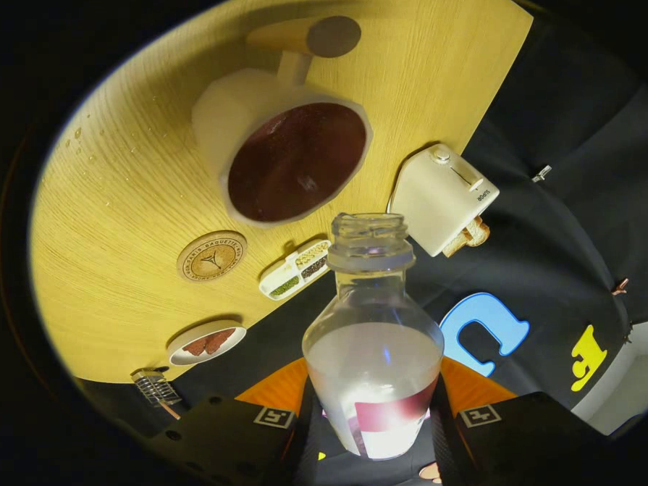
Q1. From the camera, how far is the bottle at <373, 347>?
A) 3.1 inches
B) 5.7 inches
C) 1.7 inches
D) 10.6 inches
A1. A

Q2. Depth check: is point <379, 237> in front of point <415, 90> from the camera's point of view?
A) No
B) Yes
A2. B

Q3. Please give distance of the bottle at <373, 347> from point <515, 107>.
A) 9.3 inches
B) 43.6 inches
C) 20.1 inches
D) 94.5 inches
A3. B

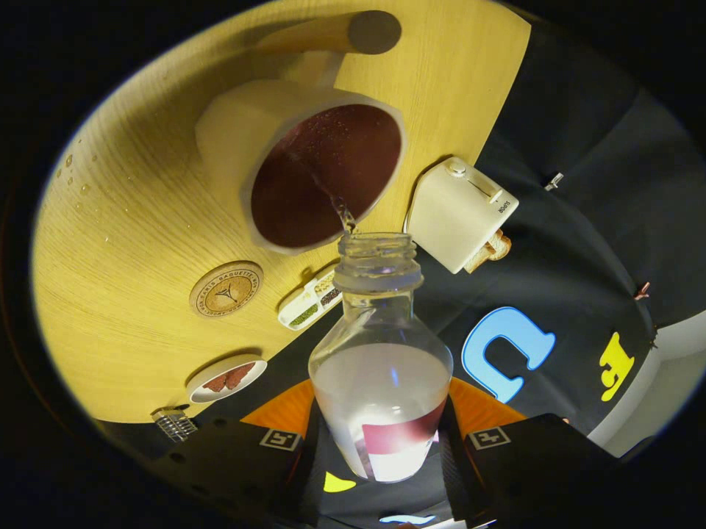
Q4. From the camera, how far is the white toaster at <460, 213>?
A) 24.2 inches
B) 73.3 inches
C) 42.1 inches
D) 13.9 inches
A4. D

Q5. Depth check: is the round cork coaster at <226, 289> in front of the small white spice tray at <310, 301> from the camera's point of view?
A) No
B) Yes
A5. B

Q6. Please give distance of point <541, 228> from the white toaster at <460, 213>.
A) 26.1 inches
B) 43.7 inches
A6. A

